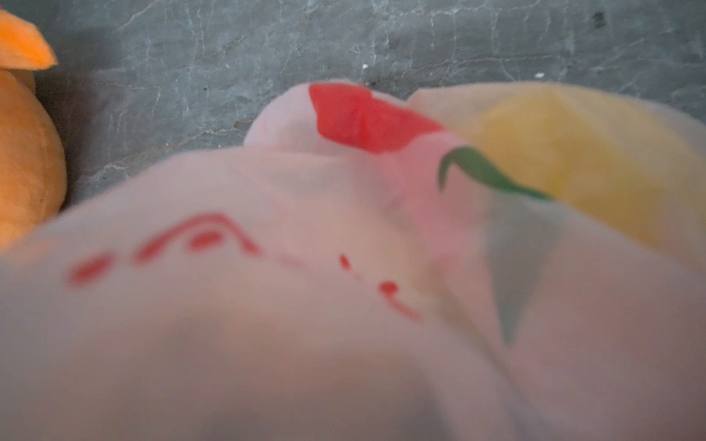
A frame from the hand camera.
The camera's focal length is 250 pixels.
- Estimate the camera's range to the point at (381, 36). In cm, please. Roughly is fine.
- Around 14 centimetres
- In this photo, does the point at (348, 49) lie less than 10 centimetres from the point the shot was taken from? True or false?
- False
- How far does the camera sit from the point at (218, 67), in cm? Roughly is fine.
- Around 16 centimetres
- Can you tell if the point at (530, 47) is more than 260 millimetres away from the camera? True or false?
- False
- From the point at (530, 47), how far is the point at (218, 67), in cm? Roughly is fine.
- Around 18 centimetres
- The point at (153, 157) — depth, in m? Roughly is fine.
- Around 0.16 metres
